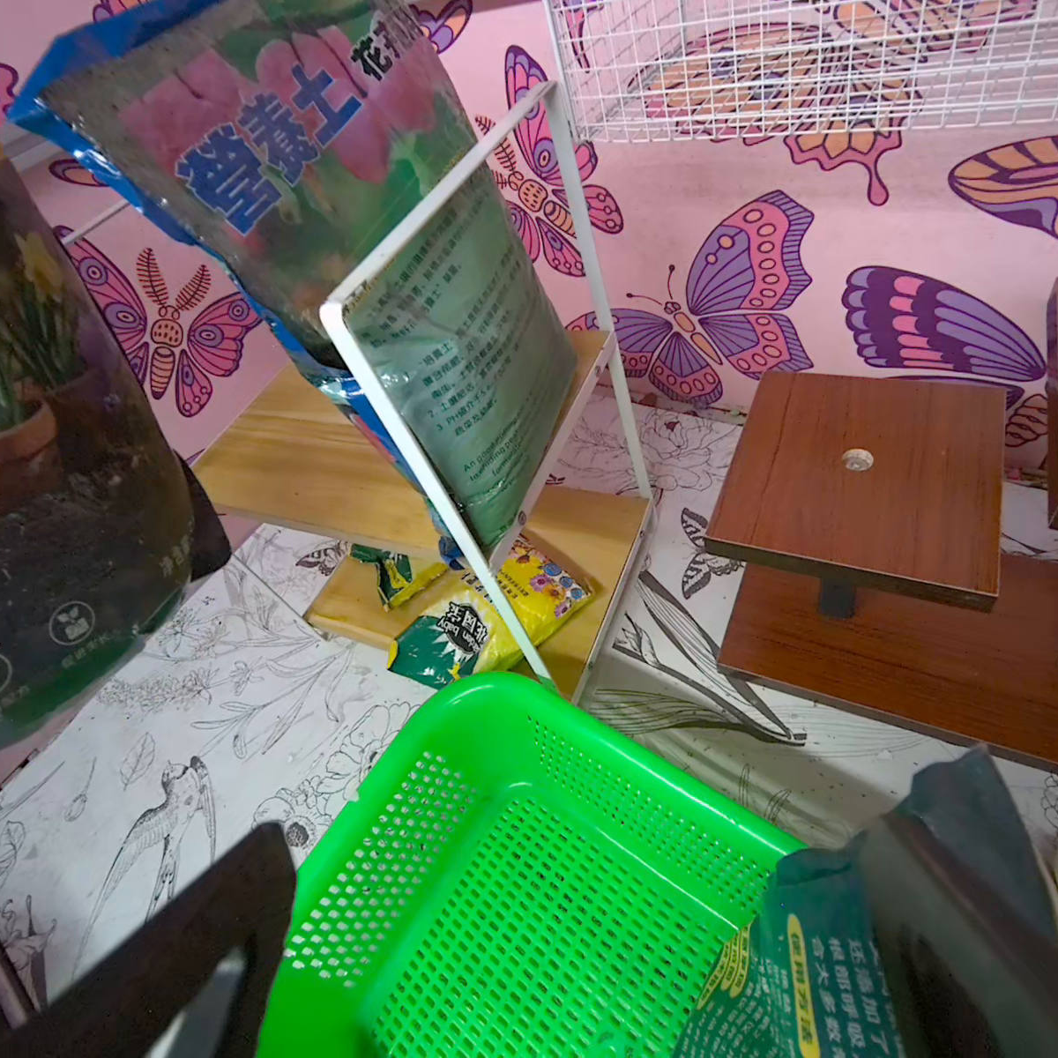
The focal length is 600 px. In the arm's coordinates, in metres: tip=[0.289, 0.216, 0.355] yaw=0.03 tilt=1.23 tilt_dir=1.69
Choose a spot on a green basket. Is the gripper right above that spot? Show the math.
Green basket: pixel (534, 879)
Spot straight below the gripper: (723, 1051)
Error right in the picture ≈ -0.116 m
Error up in the picture ≈ 0.087 m
Picture right, in the arm's axes = (cos(yaw), sin(yaw)) = (cos(0.03), sin(0.03)) = (1.000, 0.030)
Picture up, in the arm's axes = (-sin(yaw), cos(yaw)) = (-0.030, 1.000)
Move = error right × picture right + error up × picture up = -0.116 × (1.000, 0.030) + 0.087 × (-0.030, 1.000) = (-0.119, 0.084) m
Target = tip + move = (0.289, 0.216) + (-0.119, 0.084) = (0.170, 0.300) m
Length of the move = √((-0.119)² + 0.084²) = 0.146 m
Lined up (within 0.02 m)? 0.146 ≥ 0.02, so no
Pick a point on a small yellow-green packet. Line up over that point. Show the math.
Small yellow-green packet: pixel (458, 641)
Spot straight below the gripper: (723, 1051)
Error right in the picture ≈ -0.170 m
Error up in the picture ≈ 0.232 m
Picture right, in the arm's axes = (cos(yaw), sin(yaw)) = (cos(0.03), sin(0.03)) = (1.000, 0.030)
Picture up, in the arm's axes = (-sin(yaw), cos(yaw)) = (-0.030, 1.000)
Move = error right × picture right + error up × picture up = -0.170 × (1.000, 0.030) + 0.232 × (-0.030, 1.000) = (-0.177, 0.227) m
Target = tip + move = (0.289, 0.216) + (-0.177, 0.227) = (0.112, 0.443) m
Length of the move = √((-0.177)² + 0.227²) = 0.288 m
Lined up before moving (within 0.02 m)? 0.288 ≥ 0.02, so no
